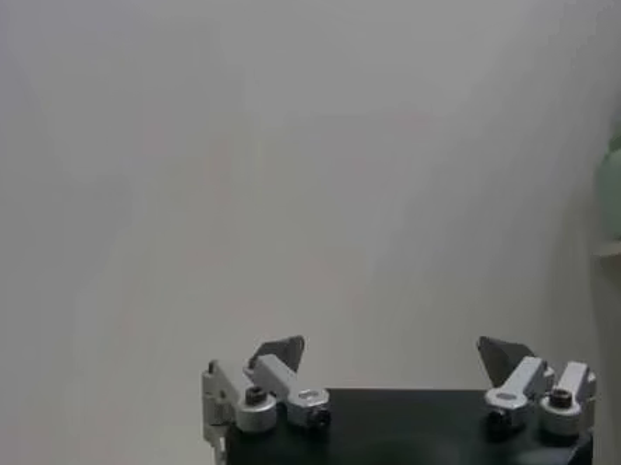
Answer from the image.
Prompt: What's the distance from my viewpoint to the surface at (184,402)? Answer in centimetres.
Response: Approximately 62.8 centimeters.

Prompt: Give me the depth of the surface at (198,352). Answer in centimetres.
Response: The camera is 63.7 centimeters from the surface at (198,352).

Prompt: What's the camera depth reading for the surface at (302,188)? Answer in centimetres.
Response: About 66.7 centimeters.

